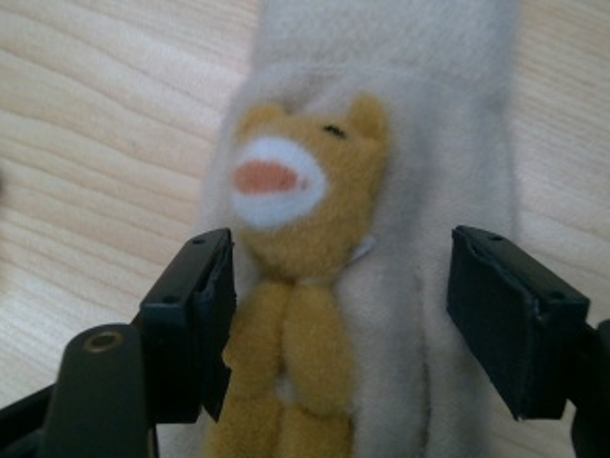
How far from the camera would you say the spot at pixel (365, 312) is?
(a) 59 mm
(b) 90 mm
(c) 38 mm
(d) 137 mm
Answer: (b)
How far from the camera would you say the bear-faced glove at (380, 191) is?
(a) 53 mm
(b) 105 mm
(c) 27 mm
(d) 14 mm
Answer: (b)
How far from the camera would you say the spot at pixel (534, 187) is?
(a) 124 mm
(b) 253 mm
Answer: (a)
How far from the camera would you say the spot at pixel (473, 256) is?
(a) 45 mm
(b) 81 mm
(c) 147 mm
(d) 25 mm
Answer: (b)
